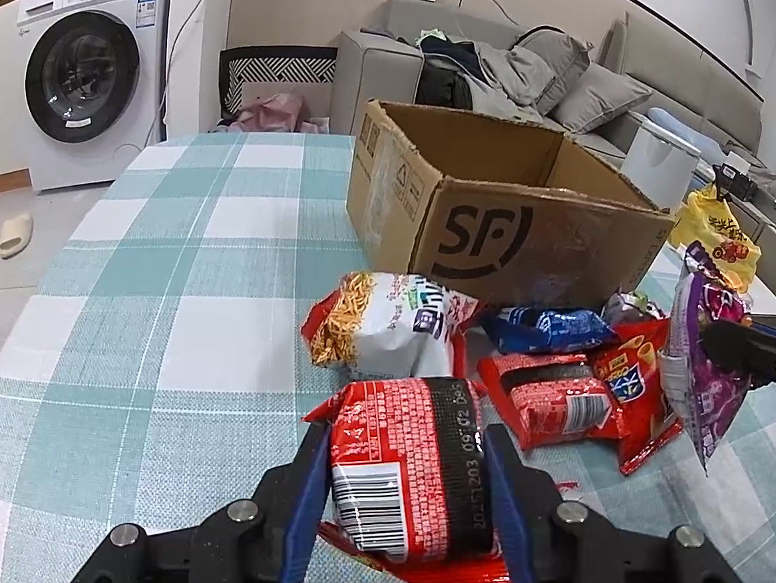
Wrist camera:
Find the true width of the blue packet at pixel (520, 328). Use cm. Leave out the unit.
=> 2.6
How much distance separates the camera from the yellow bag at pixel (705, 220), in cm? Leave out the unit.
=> 75.9
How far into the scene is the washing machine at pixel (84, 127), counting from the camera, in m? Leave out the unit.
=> 1.021
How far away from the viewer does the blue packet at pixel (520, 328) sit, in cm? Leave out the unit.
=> 23.9
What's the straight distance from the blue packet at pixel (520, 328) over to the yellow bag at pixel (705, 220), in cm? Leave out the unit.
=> 85.9
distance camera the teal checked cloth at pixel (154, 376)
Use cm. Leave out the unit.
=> 20.3
